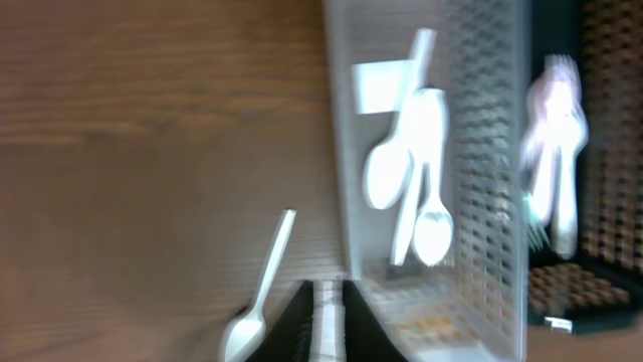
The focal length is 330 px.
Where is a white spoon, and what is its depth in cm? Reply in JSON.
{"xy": [434, 222], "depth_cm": 31.6}
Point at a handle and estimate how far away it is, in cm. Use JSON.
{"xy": [284, 226], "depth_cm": 31.1}
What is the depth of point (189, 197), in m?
0.301
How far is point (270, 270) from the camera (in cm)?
31.5
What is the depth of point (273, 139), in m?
0.301
